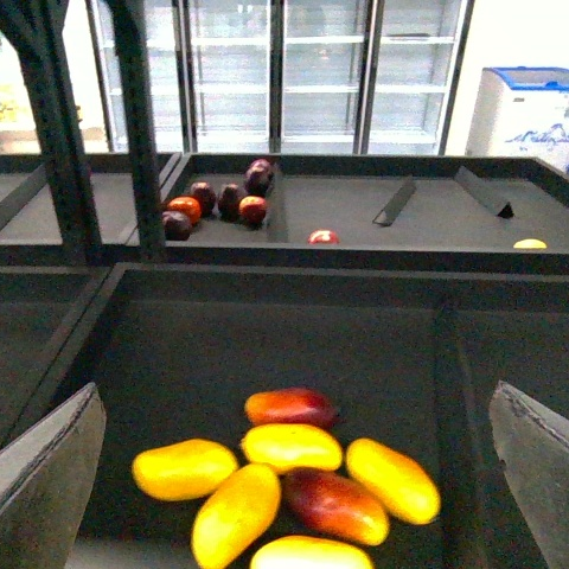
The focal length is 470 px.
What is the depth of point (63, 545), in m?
0.083
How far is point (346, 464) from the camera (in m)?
0.578
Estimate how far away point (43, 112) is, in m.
0.797
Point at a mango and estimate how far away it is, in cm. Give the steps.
Position in the image: (397, 480)
Edge pixels: (378, 497), (412, 460)
Apparent size = √((412 - 378)² + (497 - 460)²) = 50 px
Actual size ≈ 6.0 cm
Depth = focal length · actual size / apparent size = 470 · 6.0 / 50 = 56.4 cm
